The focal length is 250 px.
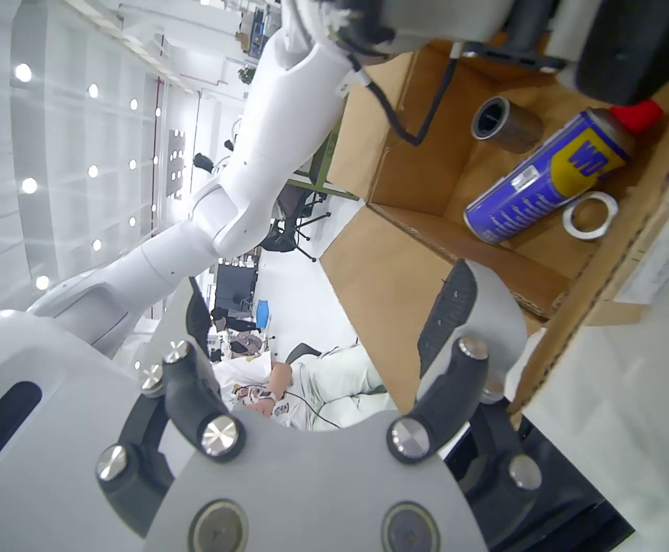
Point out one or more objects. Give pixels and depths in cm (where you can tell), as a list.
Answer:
- white ring (571, 219)
- metal cylinder (515, 127): 28.0 cm

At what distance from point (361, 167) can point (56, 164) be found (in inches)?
215.63

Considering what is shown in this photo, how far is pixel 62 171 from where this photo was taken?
371.6 centimetres

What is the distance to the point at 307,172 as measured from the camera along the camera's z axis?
6.181 feet

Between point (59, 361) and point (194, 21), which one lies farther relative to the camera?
point (194, 21)

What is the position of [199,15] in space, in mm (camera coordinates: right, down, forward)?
(-2543, -5131, 4682)

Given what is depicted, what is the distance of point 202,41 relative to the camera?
4.916 metres

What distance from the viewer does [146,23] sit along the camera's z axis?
14.599 feet

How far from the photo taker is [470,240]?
1.056 ft

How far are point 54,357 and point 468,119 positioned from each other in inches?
23.62

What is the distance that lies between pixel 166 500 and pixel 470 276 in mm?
102

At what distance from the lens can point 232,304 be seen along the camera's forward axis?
17.071ft

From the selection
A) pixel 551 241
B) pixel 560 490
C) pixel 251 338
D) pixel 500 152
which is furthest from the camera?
pixel 251 338

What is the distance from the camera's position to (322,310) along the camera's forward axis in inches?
97.96

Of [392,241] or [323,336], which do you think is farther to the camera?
[323,336]

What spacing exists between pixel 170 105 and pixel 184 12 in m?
1.904

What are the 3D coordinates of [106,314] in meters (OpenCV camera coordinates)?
(-0.318, 0.070, 0.354)

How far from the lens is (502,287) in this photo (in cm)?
8.1
